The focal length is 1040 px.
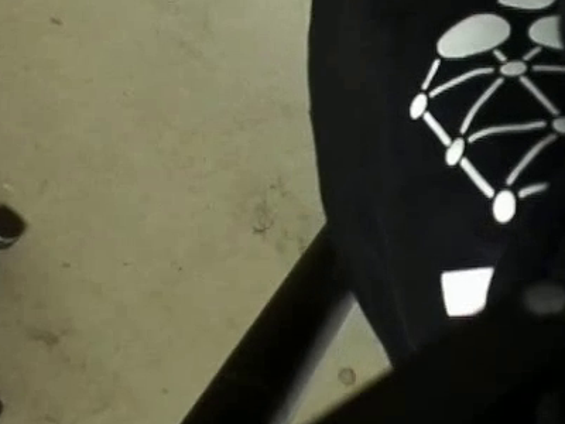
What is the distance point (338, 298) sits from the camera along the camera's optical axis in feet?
1.24

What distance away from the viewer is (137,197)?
1728 millimetres

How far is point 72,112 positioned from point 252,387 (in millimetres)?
1407

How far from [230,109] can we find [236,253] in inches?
9.76

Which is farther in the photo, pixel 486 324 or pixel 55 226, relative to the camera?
pixel 55 226

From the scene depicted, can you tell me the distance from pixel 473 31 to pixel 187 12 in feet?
4.42

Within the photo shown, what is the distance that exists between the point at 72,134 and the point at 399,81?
4.984 ft

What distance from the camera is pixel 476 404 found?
103 mm

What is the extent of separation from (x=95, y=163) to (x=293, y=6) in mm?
440

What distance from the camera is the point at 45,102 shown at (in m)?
1.70

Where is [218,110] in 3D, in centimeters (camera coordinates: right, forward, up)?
(-9.2, 160.1, 15.2)

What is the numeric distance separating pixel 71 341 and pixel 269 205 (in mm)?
478

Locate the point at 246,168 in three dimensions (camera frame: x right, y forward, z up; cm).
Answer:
(-5.1, 163.1, 6.7)

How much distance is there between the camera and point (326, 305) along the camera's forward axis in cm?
37.2

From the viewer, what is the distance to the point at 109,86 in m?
1.65

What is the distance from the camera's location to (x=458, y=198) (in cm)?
22.7

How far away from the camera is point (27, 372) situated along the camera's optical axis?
78.14 inches

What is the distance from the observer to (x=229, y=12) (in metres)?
1.52

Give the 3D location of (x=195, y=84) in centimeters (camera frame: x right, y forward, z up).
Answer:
(-12.4, 159.4, 19.1)
